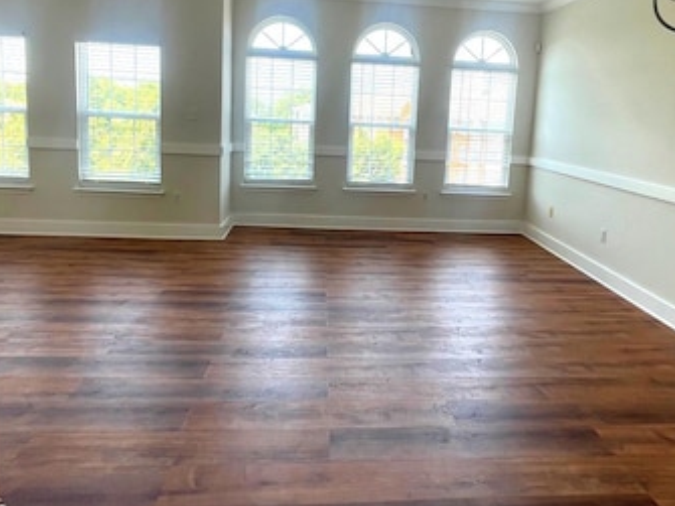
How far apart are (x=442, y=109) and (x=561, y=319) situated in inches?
119

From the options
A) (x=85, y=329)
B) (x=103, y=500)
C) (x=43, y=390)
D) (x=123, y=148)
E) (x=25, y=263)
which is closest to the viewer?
(x=103, y=500)

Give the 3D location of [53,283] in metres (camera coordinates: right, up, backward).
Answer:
(-2.06, -0.17, -4.06)

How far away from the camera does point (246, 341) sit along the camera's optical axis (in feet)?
10.5

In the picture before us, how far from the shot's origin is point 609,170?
4285mm

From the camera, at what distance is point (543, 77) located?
5507mm

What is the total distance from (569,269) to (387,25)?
3.18 metres

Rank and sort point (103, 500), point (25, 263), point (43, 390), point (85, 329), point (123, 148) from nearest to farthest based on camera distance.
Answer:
point (103, 500), point (43, 390), point (85, 329), point (25, 263), point (123, 148)

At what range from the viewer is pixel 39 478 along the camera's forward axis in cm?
211

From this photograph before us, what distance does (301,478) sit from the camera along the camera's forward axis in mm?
2115

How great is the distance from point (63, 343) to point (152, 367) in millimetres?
617

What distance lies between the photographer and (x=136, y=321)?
3446mm

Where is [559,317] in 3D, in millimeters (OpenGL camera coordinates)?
(1578, -425, -3664)

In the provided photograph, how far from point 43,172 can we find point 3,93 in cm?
82

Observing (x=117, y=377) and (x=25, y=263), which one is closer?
(x=117, y=377)

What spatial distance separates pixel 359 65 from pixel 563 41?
2170 millimetres

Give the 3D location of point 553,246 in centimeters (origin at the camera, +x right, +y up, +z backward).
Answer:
(228, 10, -536)

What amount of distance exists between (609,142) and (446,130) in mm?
1963

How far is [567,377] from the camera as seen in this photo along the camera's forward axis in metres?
2.86

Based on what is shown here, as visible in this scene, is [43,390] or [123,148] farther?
[123,148]

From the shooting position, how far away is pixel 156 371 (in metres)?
2.86

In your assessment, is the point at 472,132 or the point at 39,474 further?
the point at 472,132

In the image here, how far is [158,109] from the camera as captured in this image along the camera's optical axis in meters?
5.17
